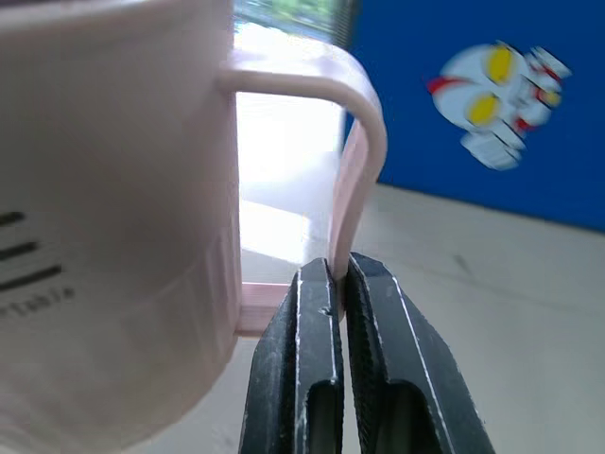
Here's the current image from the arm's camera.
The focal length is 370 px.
depth at pixel 55,357: 0.07 meters
depth of pixel 355,186: 0.07 meters
closer: pixel 557,63 or pixel 59,426: pixel 59,426
